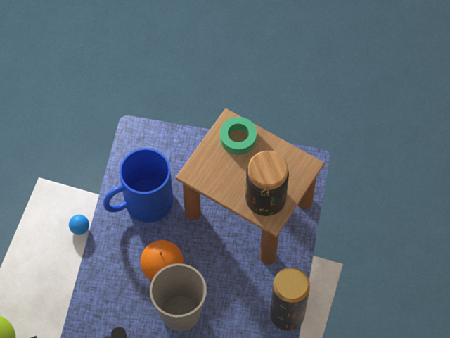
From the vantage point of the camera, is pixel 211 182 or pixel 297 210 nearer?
pixel 211 182

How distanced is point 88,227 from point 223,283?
0.231m

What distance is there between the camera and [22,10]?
283.0 centimetres

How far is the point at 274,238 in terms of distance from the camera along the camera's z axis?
65.74 inches

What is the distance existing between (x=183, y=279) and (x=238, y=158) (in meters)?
0.199

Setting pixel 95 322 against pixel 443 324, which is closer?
pixel 95 322

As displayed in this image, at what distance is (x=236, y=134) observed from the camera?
1709 millimetres

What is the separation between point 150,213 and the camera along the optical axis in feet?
5.785

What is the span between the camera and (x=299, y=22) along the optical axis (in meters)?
2.812

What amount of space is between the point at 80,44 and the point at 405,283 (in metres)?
0.986

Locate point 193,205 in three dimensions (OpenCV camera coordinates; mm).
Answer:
(-49, 56, 1743)

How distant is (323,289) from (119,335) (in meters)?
0.321

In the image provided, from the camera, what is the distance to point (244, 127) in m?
1.700

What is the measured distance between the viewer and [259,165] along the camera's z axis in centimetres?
157.0

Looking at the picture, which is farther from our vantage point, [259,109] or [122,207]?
[259,109]

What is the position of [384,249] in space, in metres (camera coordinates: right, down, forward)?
(0.361, 0.182, 2.539)

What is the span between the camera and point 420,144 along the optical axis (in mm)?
2658
